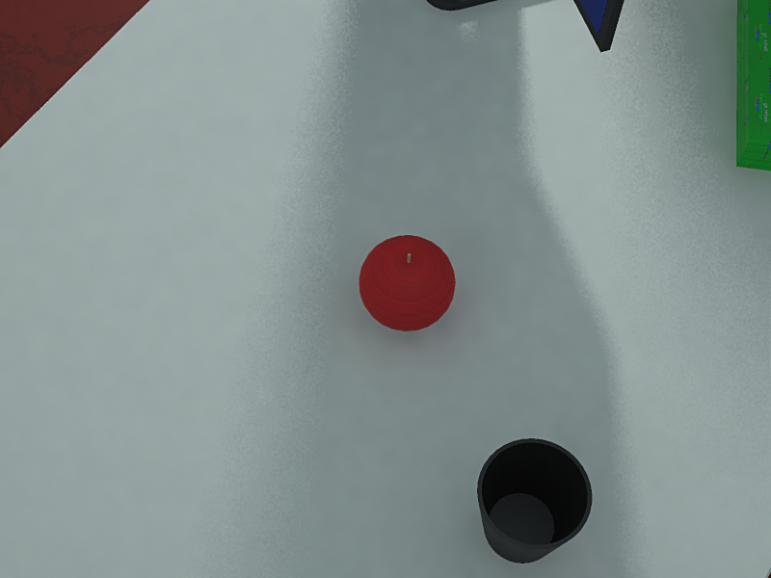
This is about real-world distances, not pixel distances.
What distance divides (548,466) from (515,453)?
0.03 m

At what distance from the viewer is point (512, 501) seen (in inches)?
33.76

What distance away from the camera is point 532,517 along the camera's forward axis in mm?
852

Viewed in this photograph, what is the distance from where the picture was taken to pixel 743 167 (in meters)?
1.00

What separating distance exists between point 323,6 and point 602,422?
459 millimetres

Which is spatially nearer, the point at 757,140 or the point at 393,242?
the point at 393,242

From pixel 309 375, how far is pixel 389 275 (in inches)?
4.06

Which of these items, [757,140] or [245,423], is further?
[757,140]

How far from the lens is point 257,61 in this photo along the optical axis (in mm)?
1045

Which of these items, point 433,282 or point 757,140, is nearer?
point 433,282

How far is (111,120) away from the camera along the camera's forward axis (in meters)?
1.01

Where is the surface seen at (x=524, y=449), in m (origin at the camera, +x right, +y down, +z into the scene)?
(0.095, 0.110, 0.807)

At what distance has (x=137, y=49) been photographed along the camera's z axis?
1048mm

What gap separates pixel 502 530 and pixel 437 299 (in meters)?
0.17

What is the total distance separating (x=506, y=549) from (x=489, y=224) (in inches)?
11.23

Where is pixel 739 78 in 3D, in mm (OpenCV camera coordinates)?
(309, -184, 1032)

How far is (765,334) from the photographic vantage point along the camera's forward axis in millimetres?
928

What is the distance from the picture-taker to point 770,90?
993 millimetres

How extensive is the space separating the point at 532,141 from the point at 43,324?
430 millimetres

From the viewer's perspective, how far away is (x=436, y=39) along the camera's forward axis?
1059 mm

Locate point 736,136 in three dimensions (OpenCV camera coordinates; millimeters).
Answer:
(301, -131, 1014)
